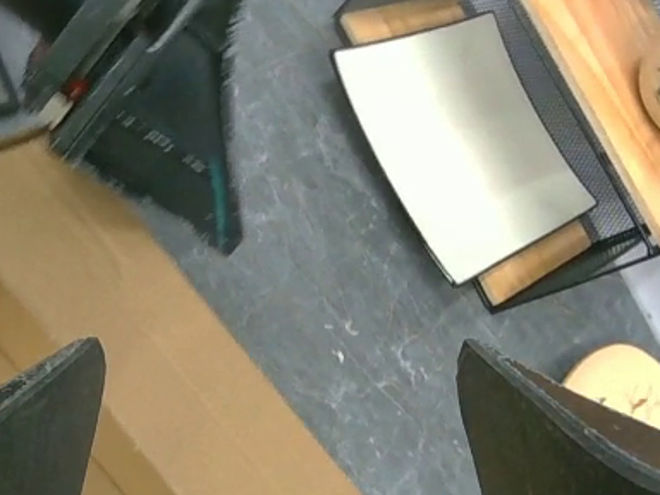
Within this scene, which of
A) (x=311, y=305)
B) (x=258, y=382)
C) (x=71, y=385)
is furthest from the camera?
(x=311, y=305)

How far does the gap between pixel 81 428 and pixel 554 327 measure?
55.2 cm

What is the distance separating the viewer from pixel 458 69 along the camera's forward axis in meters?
0.619

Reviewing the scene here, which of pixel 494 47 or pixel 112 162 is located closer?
pixel 112 162

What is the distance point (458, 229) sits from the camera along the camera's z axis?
1.813 feet

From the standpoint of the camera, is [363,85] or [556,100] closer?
[363,85]

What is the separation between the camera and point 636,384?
2.068 ft

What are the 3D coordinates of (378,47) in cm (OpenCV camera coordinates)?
(4.0, -16.8, 57.4)

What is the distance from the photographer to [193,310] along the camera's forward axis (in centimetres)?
25.5

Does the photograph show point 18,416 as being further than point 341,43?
No

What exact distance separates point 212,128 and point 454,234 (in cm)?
33.6

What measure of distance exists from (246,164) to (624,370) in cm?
39.0

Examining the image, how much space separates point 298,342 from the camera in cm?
48.0

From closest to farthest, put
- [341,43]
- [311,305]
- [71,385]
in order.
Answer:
[71,385]
[311,305]
[341,43]

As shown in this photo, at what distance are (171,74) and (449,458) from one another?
15.25 inches

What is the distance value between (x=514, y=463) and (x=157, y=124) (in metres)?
0.174

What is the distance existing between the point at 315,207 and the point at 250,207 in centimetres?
5.6

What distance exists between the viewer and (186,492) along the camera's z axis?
8.85 inches

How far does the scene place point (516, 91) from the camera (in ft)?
2.133

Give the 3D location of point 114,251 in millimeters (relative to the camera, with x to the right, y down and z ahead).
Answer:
(-80, 2, 245)

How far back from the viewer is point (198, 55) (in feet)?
0.758

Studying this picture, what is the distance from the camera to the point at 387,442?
0.491 m

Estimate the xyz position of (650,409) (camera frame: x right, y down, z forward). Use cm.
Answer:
(29.5, 15.0, 63.3)
